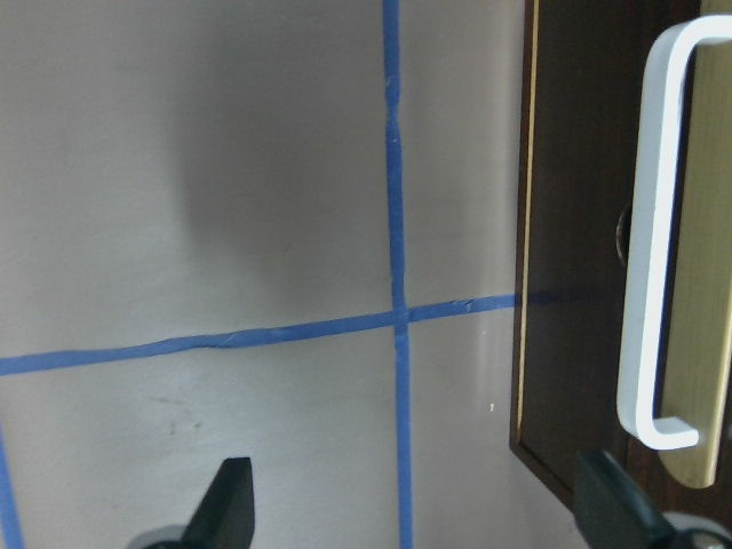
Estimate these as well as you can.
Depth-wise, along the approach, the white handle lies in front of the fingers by 5.7 cm.
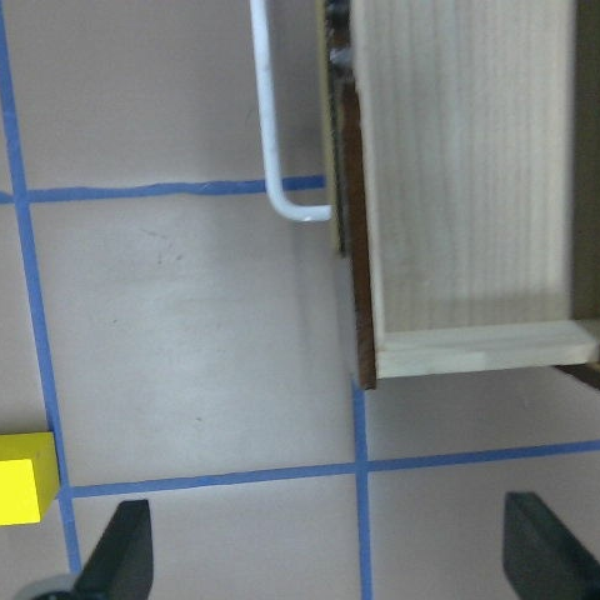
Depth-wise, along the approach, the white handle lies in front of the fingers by 14.1 cm.
